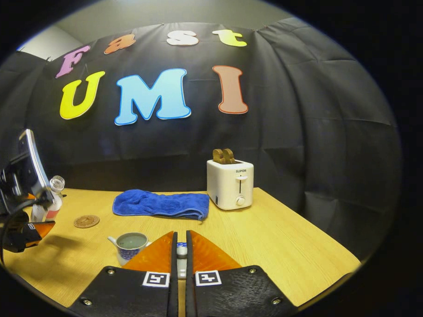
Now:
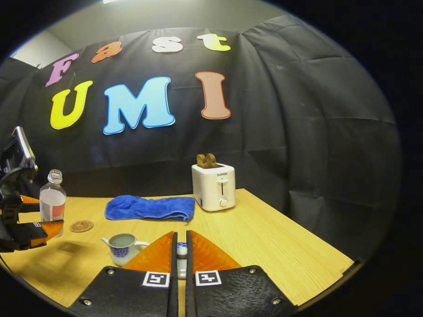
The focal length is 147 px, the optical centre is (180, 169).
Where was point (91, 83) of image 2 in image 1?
[103, 73]
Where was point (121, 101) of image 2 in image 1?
[134, 91]
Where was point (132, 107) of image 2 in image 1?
[146, 98]
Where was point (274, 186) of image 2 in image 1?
[289, 186]
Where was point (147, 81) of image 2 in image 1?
[162, 72]
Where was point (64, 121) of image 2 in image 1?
[74, 111]
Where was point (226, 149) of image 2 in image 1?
[243, 146]
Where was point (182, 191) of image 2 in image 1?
[196, 187]
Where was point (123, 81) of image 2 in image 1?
[137, 72]
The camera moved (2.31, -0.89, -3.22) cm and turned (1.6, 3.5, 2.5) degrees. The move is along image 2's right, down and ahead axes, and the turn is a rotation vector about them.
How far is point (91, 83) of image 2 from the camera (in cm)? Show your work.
In image 1: (103, 73)
Lens distortion: too large to triangulate
Estimated depth ≈ 59.2 cm
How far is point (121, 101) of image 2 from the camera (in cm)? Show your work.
In image 1: (134, 91)
Lens distortion: too large to triangulate
Estimated depth ≈ 63.1 cm
